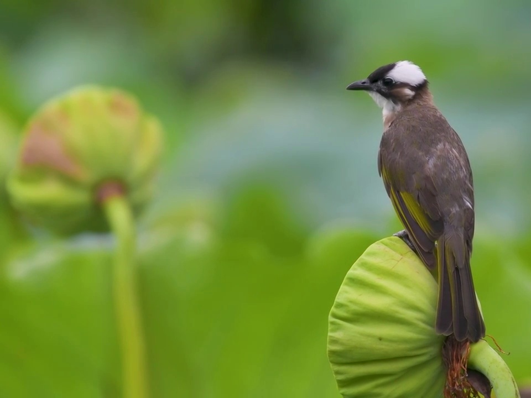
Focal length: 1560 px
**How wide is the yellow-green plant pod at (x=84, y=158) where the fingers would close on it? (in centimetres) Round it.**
10cm

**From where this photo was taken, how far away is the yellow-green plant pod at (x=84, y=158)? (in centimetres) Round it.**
99cm

